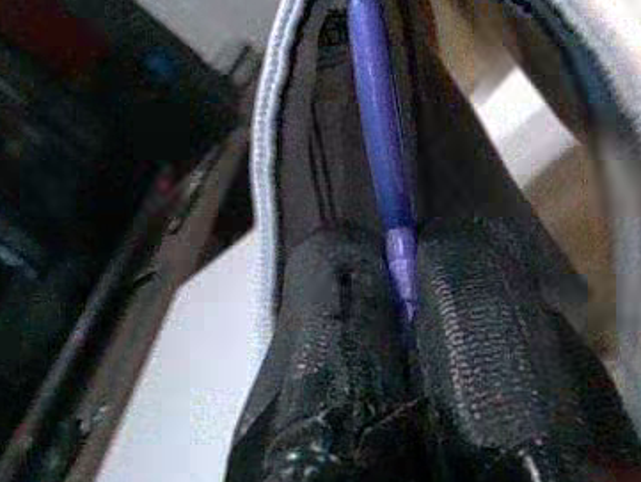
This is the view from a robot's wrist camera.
Prompt: Say the depth of the spot at pixel (125, 406). (in metres) Number only.
Response: 0.843

Prompt: Could you estimate how far the spot at pixel (300, 148) is from the camera (metres)? Number only.
Response: 0.129

Prompt: Let me know the depth of the spot at pixel (384, 48). (in metres) Number only.
Response: 0.101

Prompt: What depth does the camera see the spot at pixel (448, 230) at (metres)? Number only.
Response: 0.081

Prompt: the depth at the spot at pixel (430, 456) (metres)? Number only.
Response: 0.062

Prompt: Estimate the camera's range to the spot at pixel (471, 361). (in metres) Number only.
Response: 0.062

Prompt: Camera distance of the spot at pixel (490, 260) (metres)? Number only.
Response: 0.073

